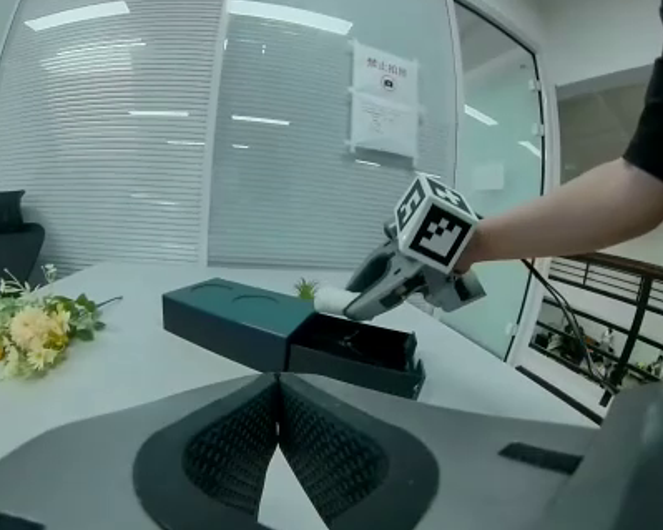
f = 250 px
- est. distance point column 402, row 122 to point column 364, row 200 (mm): 402
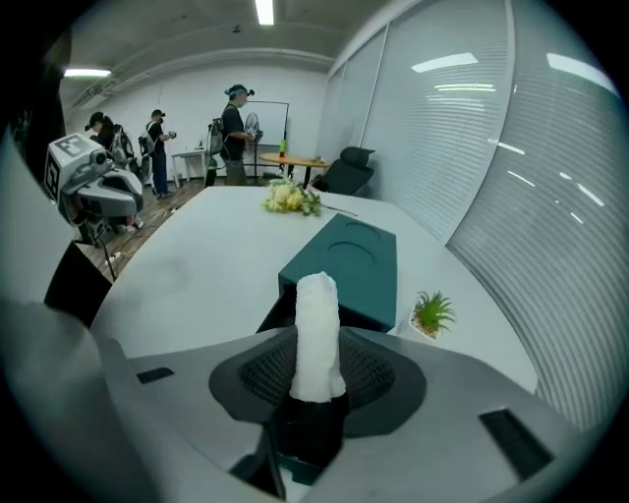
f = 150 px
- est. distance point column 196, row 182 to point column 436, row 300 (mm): 4309
